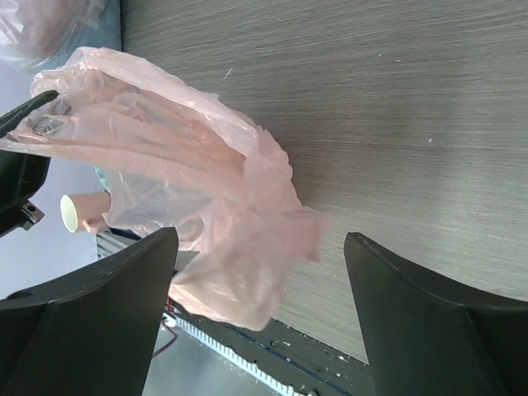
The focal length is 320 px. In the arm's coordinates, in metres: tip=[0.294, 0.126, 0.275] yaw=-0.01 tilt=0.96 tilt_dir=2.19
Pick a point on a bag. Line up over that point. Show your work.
Bag: at (240, 232)
Spot straight below the gripper: (416, 188)
Offset right in the picture ≈ -0.066 m
Offset up in the picture ≈ -0.021 m
Picture right, in the arm's axes = (cos(yaw), sin(yaw)) = (cos(-0.01), sin(-0.01)) = (1.000, -0.010)
Picture up, in the arm's axes = (-sin(yaw), cos(yaw)) = (0.010, 1.000)
Move = offset right × picture right + offset up × picture up = -0.066 × (1.000, -0.010) + (-0.021) × (0.010, 1.000) = (-0.066, -0.020) m
Goal = tip + move = (0.294, 0.126) + (-0.066, -0.020) = (0.228, 0.106) m
Distance to move = √((-0.066)² + (-0.020)²) = 0.069 m
Lined up to begin with (within 0.02 m)? 0.069 ≥ 0.02, so no
